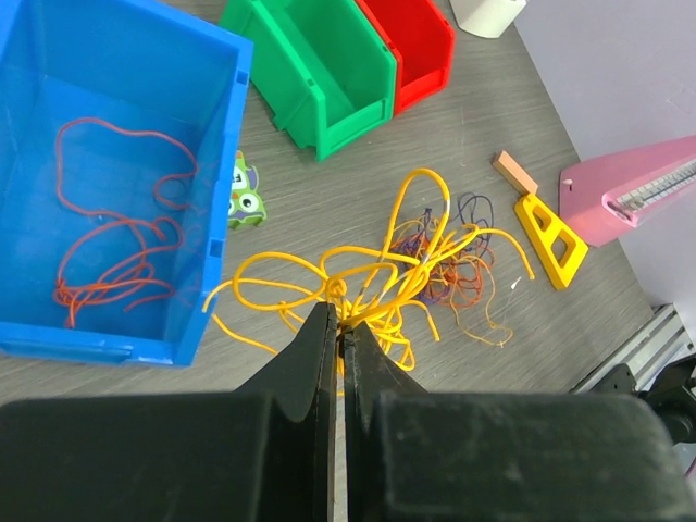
Prompt: I'd like the distance from the camera to the point at [361, 137].
[a] 95.3cm
[b] 53.7cm
[c] 30.2cm
[d] 169.1cm
Response: [b] 53.7cm

Prompt: Depth of the point at [460, 312] from the viewer?
[a] 53.6cm
[b] 213.6cm
[c] 426.5cm
[d] 107.0cm
Response: [a] 53.6cm

Prompt: Checking: how far is the point at [630, 82] from the point at [460, 312]?
[a] 22.9cm
[b] 4.8cm
[c] 50.1cm
[d] 10.5cm
Response: [c] 50.1cm

Prompt: Looking at this photo, what's the depth of the point at [560, 323]?
[a] 18.7cm
[b] 10.3cm
[c] 34.0cm
[d] 62.0cm
Response: [d] 62.0cm

Prompt: I need to know which of the point at [630, 82] and the point at [450, 275] is farther from the camera.
[a] the point at [450, 275]
[b] the point at [630, 82]
Response: [b] the point at [630, 82]

